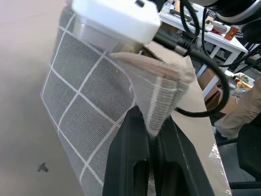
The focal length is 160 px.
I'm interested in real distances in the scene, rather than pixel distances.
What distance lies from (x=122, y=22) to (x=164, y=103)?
0.132 ft

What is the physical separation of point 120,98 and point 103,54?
38 mm

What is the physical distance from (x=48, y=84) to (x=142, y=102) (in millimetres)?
115

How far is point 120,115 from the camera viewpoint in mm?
104

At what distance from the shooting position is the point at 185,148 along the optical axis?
62 millimetres

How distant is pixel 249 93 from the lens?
1.022 m

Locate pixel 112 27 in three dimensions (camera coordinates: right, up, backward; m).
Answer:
(-0.008, 0.032, -0.072)

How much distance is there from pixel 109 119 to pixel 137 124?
0.044m

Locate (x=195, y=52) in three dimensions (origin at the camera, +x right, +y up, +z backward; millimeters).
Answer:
(39, 27, -94)

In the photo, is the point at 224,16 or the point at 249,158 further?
the point at 249,158

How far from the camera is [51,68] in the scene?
14.6cm

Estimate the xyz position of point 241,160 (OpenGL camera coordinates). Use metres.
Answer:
(0.569, -0.313, -0.808)

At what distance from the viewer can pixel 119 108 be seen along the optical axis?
0.343 feet

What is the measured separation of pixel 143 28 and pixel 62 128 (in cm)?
9.9

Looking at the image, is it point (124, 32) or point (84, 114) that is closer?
point (124, 32)

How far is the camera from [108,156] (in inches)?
2.41

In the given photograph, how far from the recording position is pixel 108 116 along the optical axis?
107 millimetres

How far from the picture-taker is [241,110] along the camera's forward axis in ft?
3.479

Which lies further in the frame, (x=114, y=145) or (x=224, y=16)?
(x=224, y=16)

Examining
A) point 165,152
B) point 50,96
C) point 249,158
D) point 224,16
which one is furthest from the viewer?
point 249,158

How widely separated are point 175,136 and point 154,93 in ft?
0.065

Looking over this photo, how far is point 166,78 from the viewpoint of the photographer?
0.191 feet

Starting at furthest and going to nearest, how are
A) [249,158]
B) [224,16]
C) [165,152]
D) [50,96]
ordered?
1. [249,158]
2. [224,16]
3. [50,96]
4. [165,152]
